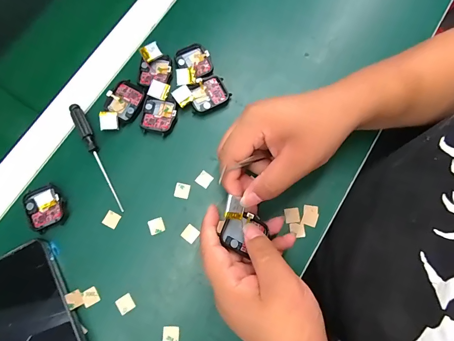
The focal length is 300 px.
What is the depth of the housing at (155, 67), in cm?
34.9
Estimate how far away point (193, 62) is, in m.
0.347
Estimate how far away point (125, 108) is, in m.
0.335
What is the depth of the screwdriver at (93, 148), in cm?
33.1
